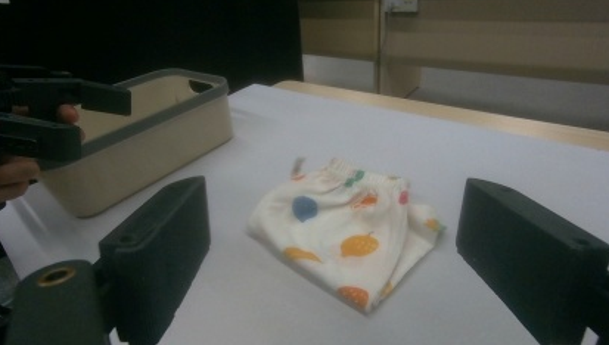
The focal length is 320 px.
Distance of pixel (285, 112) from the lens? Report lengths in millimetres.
567
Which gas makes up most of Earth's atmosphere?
Nitrogen
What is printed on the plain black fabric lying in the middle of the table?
The fabric is white, not black, and has a colorful print.
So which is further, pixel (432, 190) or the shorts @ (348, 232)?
pixel (432, 190)
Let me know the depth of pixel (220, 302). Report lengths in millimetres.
264
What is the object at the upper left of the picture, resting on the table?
A storage bin
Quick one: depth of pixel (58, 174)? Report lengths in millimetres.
335
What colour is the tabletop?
White
